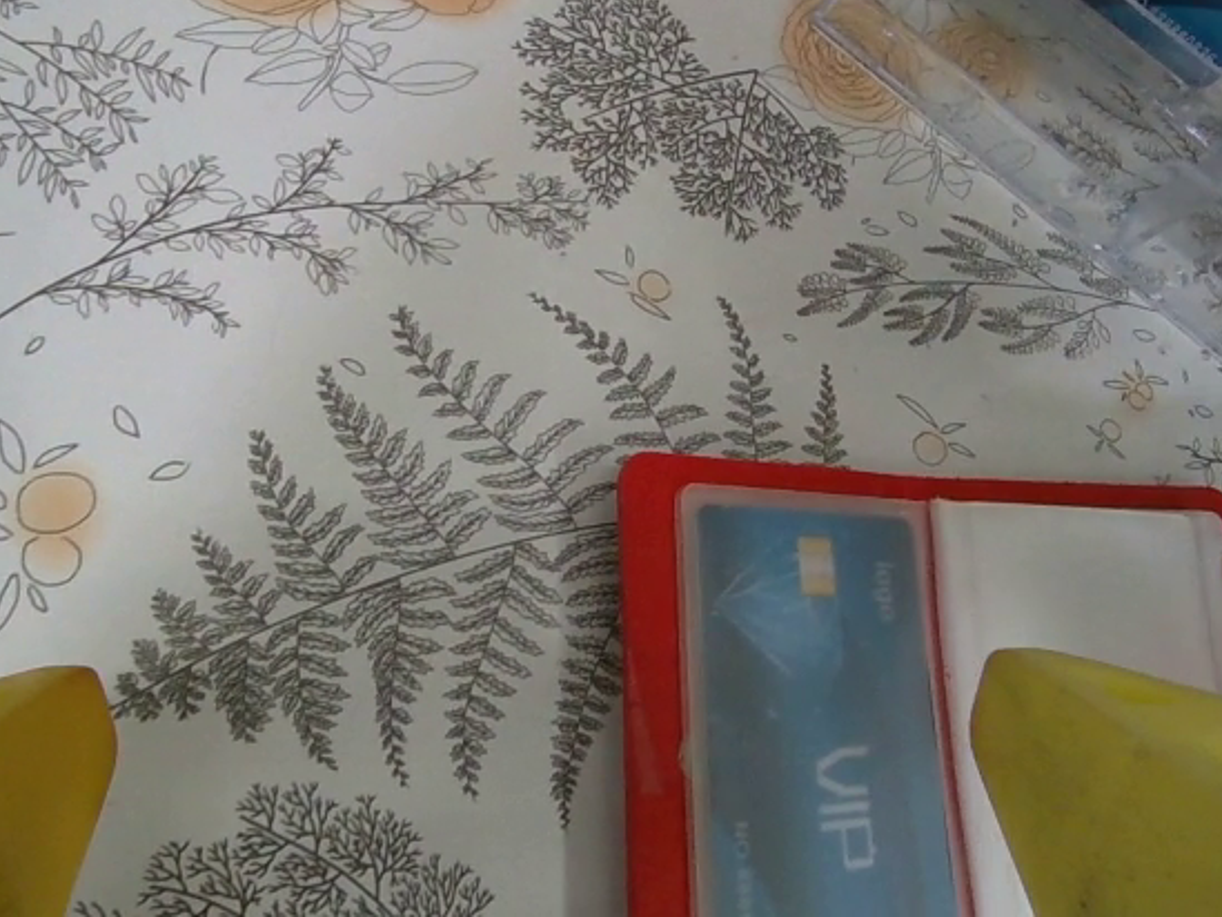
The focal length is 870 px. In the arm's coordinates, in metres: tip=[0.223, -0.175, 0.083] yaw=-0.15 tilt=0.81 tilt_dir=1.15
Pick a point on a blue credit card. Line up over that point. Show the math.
Blue credit card: pixel (820, 806)
Going straight down, the gripper lands at: (439, 690)
Offset right in the picture ≈ 0.066 m
Offset up in the picture ≈ -0.021 m
Picture right, in the arm's axes = (cos(yaw), sin(yaw)) = (cos(-0.15), sin(-0.15)) = (0.989, -0.149)
Picture up, in the arm's axes = (-sin(yaw), cos(yaw)) = (0.149, 0.989)
Move = offset right · picture right + offset up · picture up = 0.066 · (0.989, -0.149) + (-0.021) · (0.149, 0.989) = (0.062, -0.031) m
Target = tip + move = (0.223, -0.175) + (0.062, -0.031) = (0.285, -0.206) m
Length of the move = √(0.062² + (-0.031)²) = 0.069 m
Lined up to begin with (within 0.02 m)? 0.069 ≥ 0.02, so no
